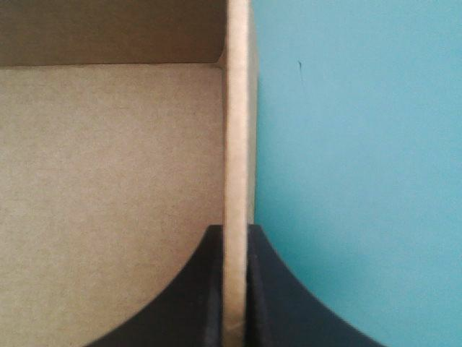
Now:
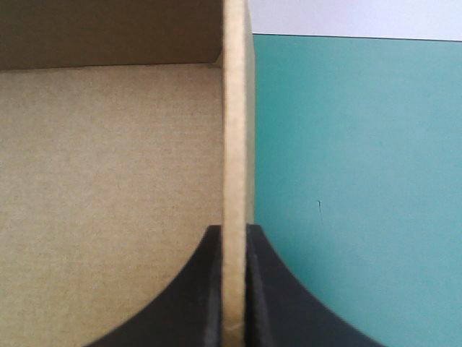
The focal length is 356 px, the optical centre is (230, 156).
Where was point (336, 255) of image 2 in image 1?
[322, 154]
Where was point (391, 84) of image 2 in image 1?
out of view
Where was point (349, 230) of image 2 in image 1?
[343, 109]
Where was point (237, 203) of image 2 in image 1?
moved
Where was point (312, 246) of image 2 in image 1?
[281, 143]
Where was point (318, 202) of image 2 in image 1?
[289, 65]
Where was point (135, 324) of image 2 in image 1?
on the gripper
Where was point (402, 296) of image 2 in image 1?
[430, 208]
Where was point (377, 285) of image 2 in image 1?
[391, 196]
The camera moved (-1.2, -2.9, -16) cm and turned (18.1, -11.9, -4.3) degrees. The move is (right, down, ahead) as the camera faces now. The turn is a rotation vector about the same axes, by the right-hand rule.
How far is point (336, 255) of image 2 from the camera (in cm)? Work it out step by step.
Same point in image 1: (322, 154)
Lens distortion: small
Without the rotation = (322, 154) rotated by (-18.1, 11.9, 4.3) degrees = (410, 287)
Parallax in x = 410 - 336 = 74 px
Pixels from centre = 410 - 230 = 180 px
Depth = (focal length · move right - pixels from centre · move ahead) / parallax = (356 · (-1.2) - 180 · (-16)) / 74 = (-427.2 - (-2880)) / 74 = 2452.8 / 74 = 33.1 cm
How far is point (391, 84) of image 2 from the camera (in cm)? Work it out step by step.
Same point in image 1: out of view, so can't triangulate
Estimated depth ≈ 39.8 cm
